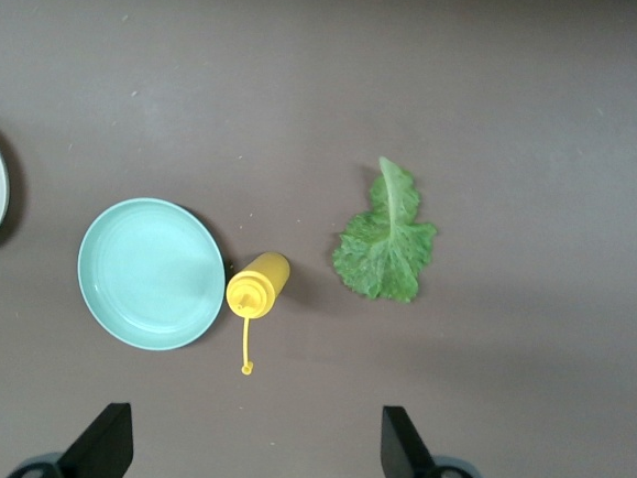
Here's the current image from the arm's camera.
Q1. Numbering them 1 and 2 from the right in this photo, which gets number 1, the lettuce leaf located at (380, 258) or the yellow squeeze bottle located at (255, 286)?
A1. the lettuce leaf

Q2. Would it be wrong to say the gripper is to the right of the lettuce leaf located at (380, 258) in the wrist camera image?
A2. yes

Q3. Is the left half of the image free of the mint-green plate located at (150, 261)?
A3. no

